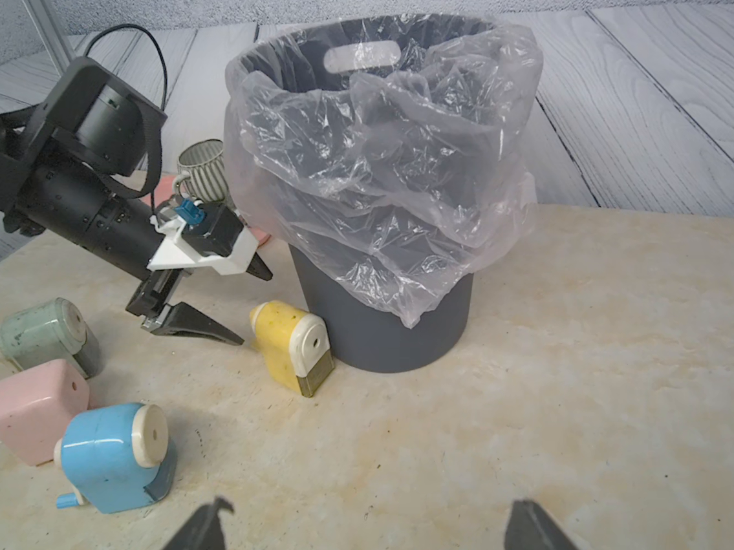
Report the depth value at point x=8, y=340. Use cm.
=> 44.6 cm.
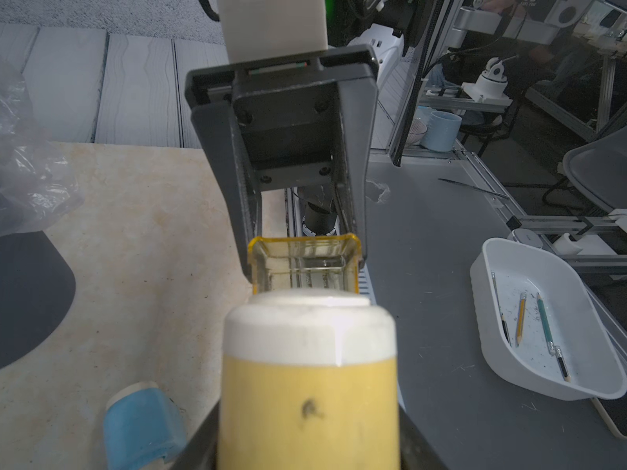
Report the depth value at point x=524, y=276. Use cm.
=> 52.9 cm.
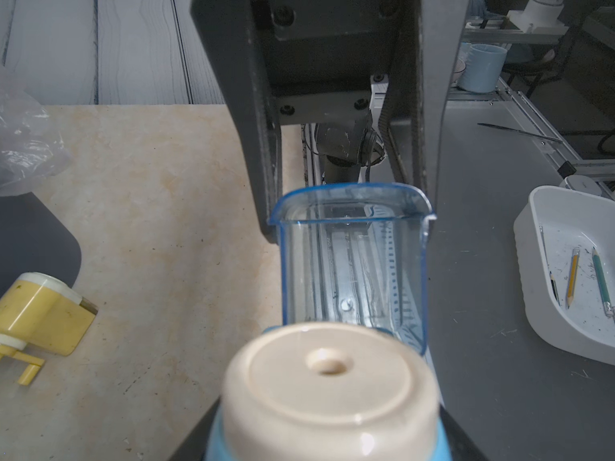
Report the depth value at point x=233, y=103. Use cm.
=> 9.7 cm.
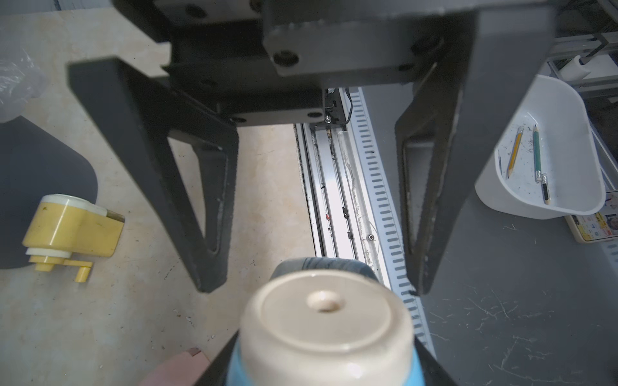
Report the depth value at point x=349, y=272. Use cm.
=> 7.2 cm.
